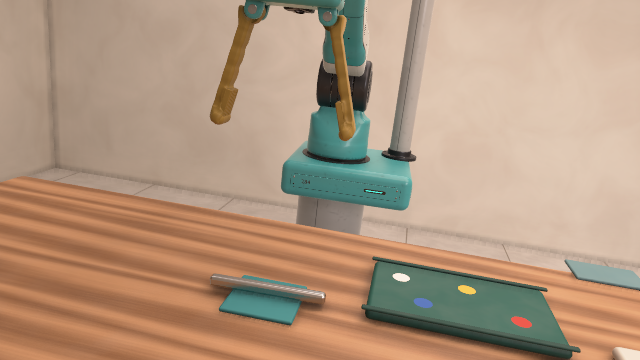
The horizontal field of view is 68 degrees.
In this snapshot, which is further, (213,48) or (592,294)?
(213,48)

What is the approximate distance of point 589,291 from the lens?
718 millimetres

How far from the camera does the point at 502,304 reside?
2.041 feet

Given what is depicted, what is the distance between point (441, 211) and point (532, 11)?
50.00 inches

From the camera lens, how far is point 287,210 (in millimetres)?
3175

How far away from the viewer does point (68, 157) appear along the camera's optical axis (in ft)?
11.39

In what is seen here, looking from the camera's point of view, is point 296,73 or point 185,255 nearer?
point 185,255

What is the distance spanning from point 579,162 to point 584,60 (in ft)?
1.92

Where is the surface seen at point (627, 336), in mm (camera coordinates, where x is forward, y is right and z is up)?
(606, 393, -200)

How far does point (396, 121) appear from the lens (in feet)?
3.87

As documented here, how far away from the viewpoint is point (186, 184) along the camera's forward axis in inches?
131.40

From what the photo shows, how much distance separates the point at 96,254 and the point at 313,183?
19.68 inches

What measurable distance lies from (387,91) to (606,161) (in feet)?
4.38

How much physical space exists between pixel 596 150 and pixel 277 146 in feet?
6.32

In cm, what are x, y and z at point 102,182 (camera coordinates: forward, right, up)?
(331.8, -152.3, -1.8)

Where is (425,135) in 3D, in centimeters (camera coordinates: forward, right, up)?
(292.5, 65.1, 27.5)

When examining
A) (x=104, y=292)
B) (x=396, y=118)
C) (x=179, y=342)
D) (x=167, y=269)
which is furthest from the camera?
(x=396, y=118)

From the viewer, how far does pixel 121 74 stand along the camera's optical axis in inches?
126.89

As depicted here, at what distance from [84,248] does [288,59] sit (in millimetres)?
2454

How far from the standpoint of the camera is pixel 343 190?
104.7 cm

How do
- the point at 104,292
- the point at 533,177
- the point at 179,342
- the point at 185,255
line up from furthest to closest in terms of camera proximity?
the point at 533,177, the point at 185,255, the point at 104,292, the point at 179,342

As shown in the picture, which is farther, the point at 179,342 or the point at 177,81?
the point at 177,81

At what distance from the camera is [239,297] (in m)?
0.58
